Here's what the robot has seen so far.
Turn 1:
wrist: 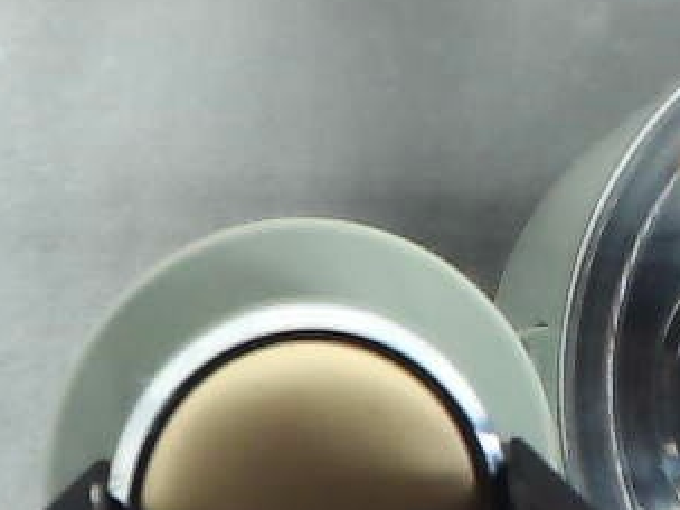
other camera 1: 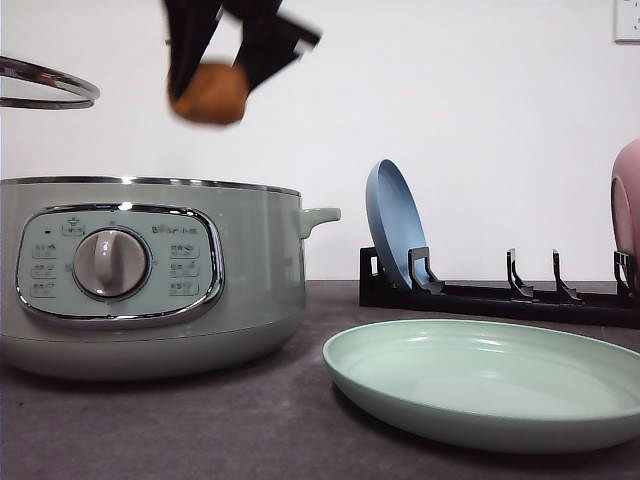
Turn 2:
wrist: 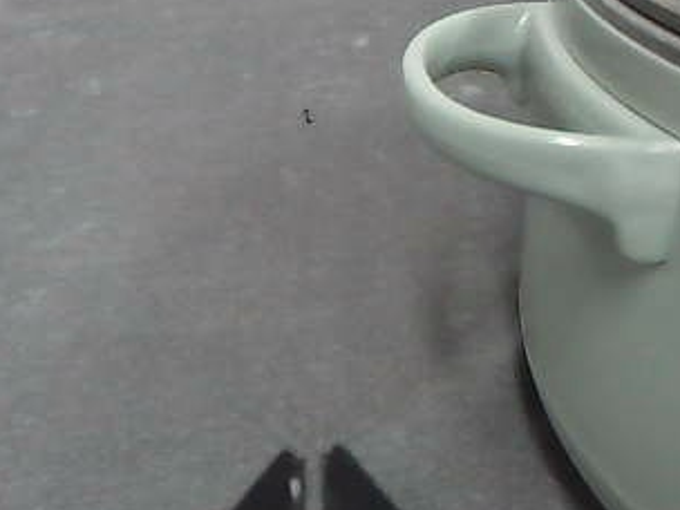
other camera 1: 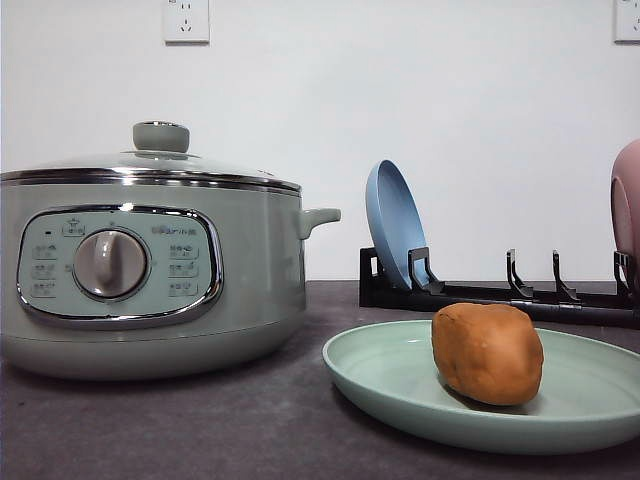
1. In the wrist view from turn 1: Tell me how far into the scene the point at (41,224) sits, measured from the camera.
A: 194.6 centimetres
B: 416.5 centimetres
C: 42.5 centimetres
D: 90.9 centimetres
C
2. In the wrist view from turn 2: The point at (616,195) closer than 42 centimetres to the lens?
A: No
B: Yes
B
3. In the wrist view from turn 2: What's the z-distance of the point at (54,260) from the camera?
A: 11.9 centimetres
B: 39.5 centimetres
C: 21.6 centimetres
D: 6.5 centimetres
B
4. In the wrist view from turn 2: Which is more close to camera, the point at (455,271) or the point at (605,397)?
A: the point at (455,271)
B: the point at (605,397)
B
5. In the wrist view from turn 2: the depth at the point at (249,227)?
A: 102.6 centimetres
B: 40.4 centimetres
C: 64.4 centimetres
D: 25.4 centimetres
B
